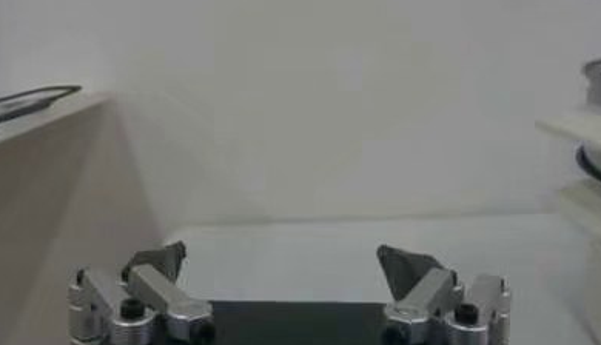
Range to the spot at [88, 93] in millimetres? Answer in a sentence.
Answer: The spot at [88, 93] sits about 650 millimetres away.
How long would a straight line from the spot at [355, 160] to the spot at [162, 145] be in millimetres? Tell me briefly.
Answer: Roughly 267 millimetres in a straight line.
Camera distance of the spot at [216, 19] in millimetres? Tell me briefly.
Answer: Depth: 645 millimetres.
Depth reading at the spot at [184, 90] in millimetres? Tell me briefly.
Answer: 675 millimetres, roughly.
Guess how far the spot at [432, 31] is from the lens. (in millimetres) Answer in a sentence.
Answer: It's about 635 millimetres away.
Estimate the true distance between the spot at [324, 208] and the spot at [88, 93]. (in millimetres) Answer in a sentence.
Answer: My estimate is 354 millimetres.
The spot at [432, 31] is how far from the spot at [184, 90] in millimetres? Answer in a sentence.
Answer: I get 332 millimetres.
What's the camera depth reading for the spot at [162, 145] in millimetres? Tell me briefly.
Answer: Maybe 698 millimetres.
